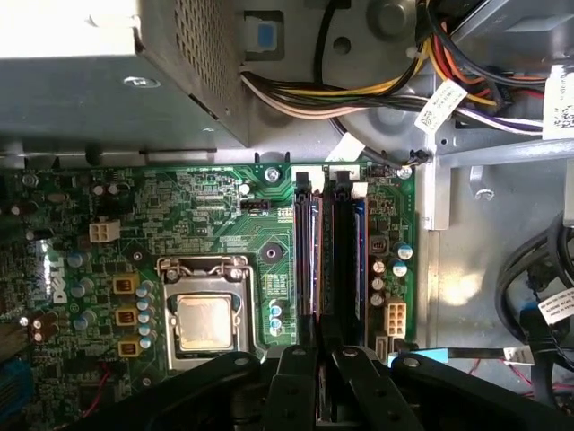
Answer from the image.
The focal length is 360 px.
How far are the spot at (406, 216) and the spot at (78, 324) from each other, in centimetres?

19.4 cm

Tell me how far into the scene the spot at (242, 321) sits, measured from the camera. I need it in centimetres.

19.9 cm

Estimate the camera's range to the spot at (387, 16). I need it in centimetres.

19.5 cm

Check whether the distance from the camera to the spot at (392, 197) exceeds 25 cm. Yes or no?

No

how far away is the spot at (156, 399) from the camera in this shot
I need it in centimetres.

8.4 cm

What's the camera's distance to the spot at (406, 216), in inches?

7.8 in

